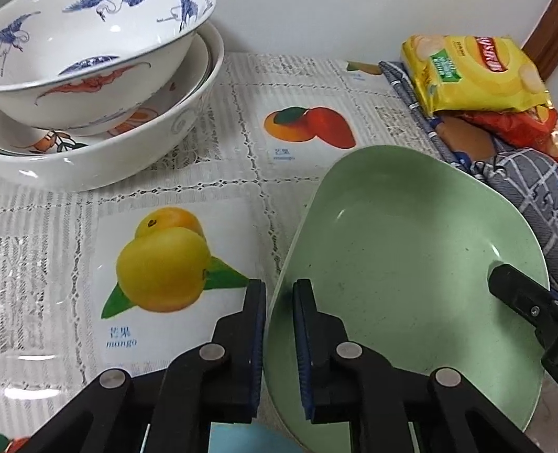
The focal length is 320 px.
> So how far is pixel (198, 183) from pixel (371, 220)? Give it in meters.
approx. 0.119 m
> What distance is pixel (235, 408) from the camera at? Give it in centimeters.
approx. 6.5 cm
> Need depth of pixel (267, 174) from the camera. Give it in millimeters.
approx. 228 mm
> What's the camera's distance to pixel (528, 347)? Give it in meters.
approx. 0.119 m
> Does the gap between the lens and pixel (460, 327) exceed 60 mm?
yes
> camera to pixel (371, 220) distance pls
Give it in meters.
approx. 0.146 m
